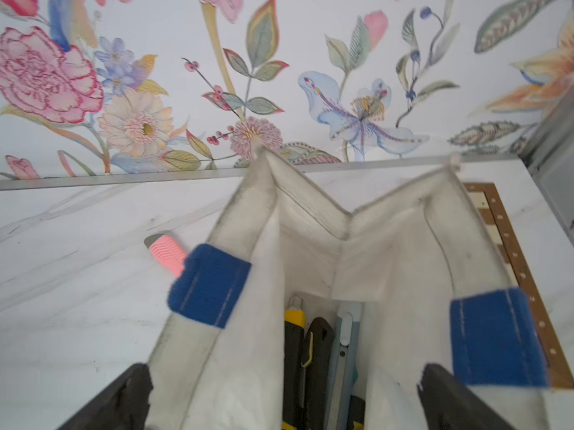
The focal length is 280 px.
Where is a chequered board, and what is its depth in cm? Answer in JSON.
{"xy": [483, 193], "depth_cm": 38.4}
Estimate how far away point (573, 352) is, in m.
0.310
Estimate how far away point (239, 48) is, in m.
0.368
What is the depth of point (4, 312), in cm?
38.3
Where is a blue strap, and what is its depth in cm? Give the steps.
Position in the image: (208, 287)
Endpoints: (182, 274), (237, 298)
Span in pixels = sqrt((237 - 182)**2 + (298 - 274)**2) = 60 px
Real span ~ 3.4 cm
Distance = focal length * real span / span in pixels = 280 * 3.4 / 60 = 15.9 cm
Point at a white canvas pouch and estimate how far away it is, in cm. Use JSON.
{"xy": [205, 376], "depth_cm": 15.1}
